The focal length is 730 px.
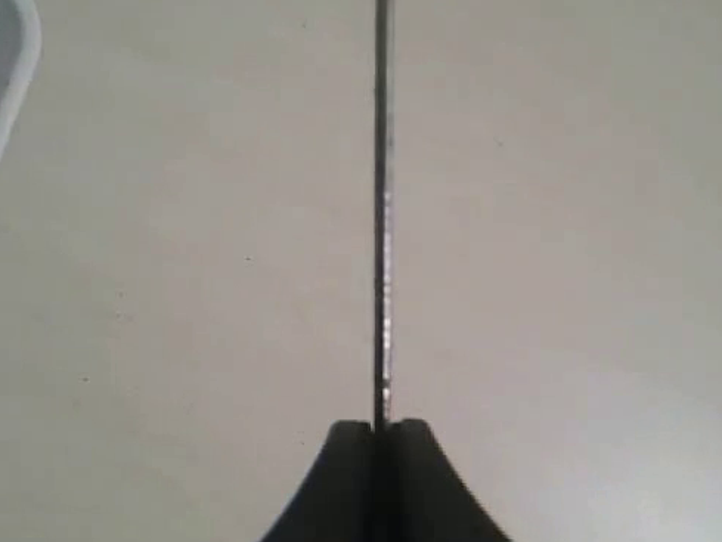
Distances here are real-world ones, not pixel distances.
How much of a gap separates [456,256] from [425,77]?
0.08 meters

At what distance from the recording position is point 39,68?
280 millimetres

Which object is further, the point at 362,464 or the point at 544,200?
the point at 544,200

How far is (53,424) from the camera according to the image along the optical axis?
0.899 feet

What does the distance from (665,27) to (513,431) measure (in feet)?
0.74

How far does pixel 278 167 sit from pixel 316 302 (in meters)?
0.06

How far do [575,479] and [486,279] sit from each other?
105mm

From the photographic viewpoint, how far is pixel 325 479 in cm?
9.4

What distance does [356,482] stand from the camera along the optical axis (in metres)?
0.09

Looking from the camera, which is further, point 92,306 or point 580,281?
point 580,281

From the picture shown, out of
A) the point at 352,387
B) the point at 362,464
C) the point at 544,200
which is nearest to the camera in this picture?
the point at 362,464

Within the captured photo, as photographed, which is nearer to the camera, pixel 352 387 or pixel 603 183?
pixel 352 387

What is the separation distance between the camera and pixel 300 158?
1.021 feet

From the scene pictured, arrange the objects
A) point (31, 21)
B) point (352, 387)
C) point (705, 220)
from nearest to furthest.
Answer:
point (31, 21)
point (352, 387)
point (705, 220)

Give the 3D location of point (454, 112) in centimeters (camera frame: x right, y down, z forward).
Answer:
(4.3, -7.3, 33.7)

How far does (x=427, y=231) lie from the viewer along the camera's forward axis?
1.078 ft

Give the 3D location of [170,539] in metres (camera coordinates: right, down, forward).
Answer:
(-0.074, 0.104, 0.285)

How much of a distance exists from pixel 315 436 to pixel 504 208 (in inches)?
5.37

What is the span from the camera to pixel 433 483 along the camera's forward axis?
92 millimetres

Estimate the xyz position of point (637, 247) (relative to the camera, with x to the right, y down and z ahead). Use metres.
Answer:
(0.139, -0.012, 0.366)

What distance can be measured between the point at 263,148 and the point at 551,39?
156 mm

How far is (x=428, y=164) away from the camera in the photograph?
0.33 meters

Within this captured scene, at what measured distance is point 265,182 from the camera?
306 millimetres
